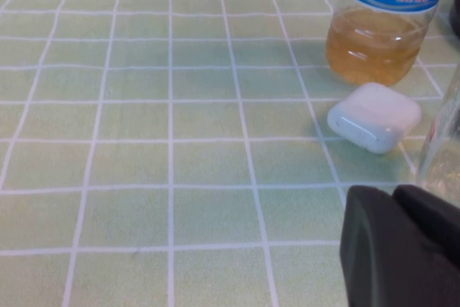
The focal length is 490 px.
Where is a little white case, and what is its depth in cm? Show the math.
Pixel: (375, 117)
Edges: (343, 100), (405, 133)
Apparent span = √((405 − 343)² + (133 − 100)²) = 70 px
Actual span ≈ 4.1 cm
Distance = focal length × actual span ÷ apparent span = 490 × 4.1 ÷ 70 = 28.7 cm
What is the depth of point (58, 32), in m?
0.40
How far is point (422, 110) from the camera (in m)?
0.34
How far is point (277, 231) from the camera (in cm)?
25.8
